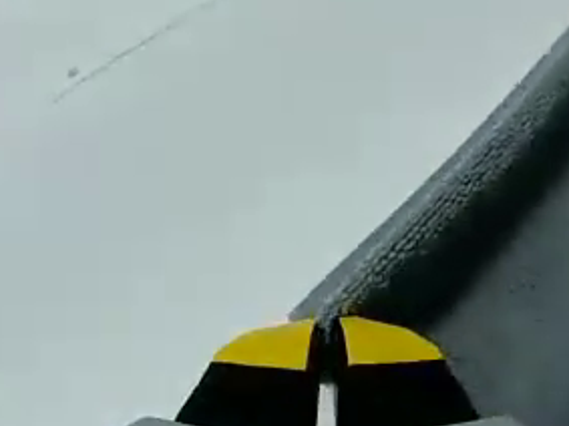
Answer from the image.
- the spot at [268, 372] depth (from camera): 8.8 centimeters
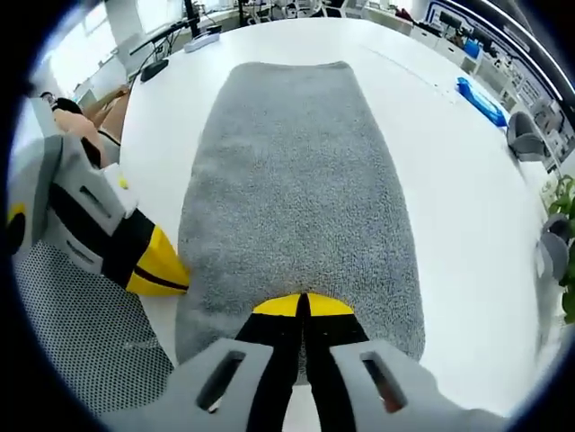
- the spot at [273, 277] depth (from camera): 12.2 centimeters
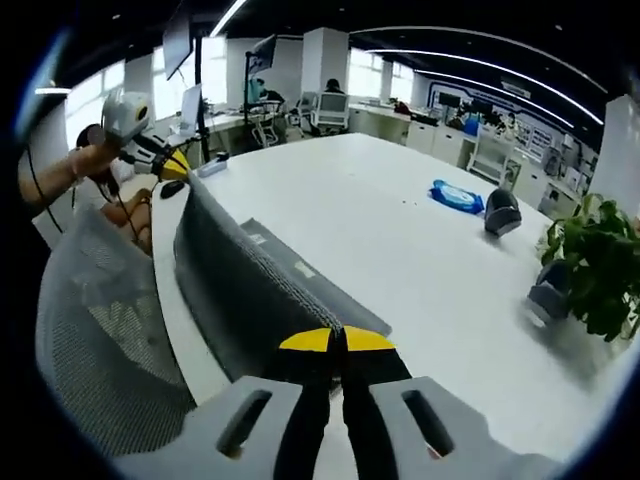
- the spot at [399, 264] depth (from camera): 36.0 centimeters
